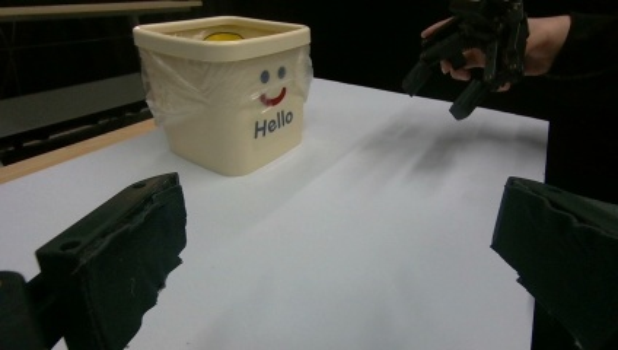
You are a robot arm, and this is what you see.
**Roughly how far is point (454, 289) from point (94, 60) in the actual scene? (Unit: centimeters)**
203.9cm.

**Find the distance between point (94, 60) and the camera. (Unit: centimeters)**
167.8cm.

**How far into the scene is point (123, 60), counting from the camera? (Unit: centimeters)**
178.0cm.

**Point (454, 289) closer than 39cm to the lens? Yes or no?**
Yes.

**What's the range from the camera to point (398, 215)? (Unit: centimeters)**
31.0cm.

